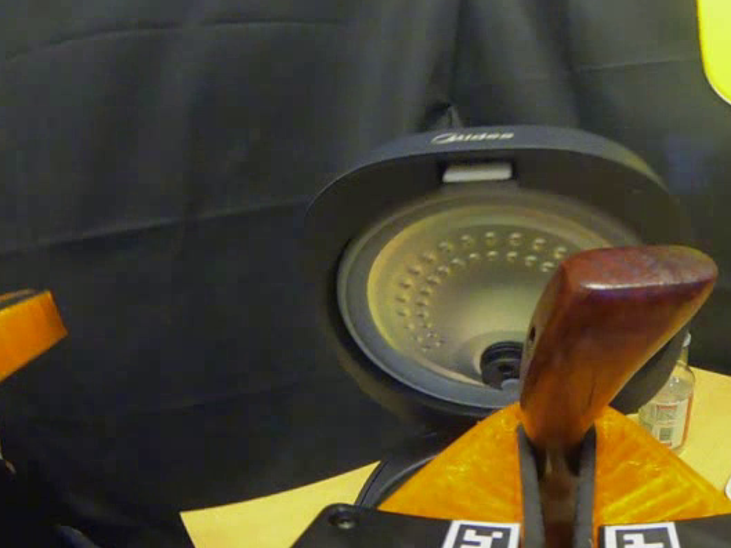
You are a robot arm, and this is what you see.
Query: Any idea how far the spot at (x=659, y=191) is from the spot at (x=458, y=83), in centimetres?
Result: 84.9 centimetres
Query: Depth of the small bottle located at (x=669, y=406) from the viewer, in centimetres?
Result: 37.3 centimetres
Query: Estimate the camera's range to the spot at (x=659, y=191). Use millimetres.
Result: 158 millimetres
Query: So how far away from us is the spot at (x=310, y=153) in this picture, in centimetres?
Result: 82.7 centimetres
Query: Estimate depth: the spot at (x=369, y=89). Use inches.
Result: 33.2 inches
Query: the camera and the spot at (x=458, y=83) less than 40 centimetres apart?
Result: nope
